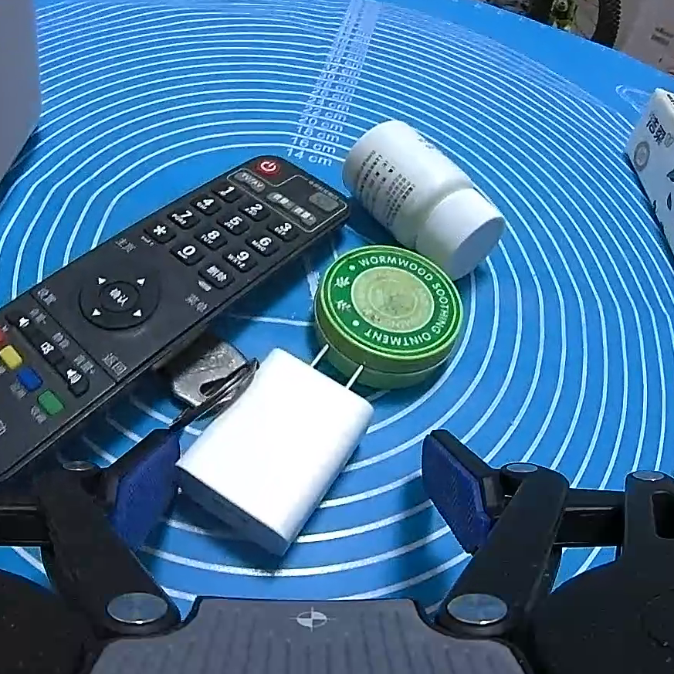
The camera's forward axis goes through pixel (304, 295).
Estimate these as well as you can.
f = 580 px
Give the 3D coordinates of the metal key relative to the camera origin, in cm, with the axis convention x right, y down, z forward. (-2.8, 2.2, 17.5)
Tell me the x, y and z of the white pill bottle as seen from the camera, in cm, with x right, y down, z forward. (4.0, -3.9, 20.5)
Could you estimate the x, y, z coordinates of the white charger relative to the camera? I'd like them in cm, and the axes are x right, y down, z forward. (-0.9, 3.8, 14.7)
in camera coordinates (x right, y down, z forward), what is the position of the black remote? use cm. (-5.5, -0.1, 17.0)
